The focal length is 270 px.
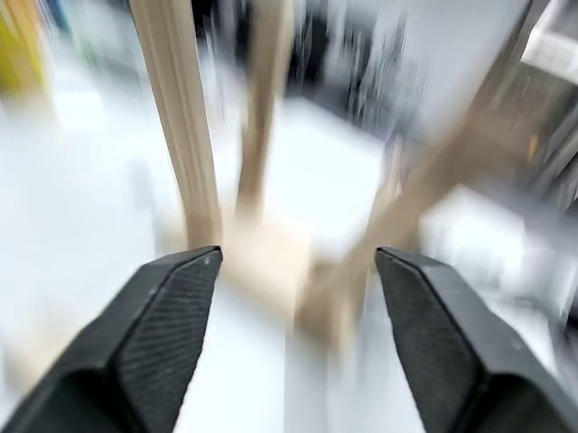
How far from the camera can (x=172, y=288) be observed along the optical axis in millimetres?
66

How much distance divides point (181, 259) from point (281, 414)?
0.19m

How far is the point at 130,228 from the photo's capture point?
1.003 ft

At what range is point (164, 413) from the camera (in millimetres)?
62

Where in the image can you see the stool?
(263, 244)

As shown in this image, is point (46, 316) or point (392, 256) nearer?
point (392, 256)

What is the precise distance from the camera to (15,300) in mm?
209

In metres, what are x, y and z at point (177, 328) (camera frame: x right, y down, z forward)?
(-0.029, 0.023, 0.068)

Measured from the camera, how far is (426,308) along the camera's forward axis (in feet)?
0.21

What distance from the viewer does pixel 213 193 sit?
0.810 feet

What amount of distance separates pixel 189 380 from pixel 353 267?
0.17 meters

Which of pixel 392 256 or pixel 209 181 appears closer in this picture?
pixel 392 256

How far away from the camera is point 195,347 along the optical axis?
3.12 inches

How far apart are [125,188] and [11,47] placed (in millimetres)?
264

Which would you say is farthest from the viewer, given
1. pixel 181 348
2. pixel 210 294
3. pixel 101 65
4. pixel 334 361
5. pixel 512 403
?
pixel 101 65

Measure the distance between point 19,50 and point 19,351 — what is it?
17.14 inches

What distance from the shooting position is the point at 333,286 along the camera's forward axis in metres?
0.25

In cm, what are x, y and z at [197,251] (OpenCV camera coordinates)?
(-3.2, 0.5, 9.1)
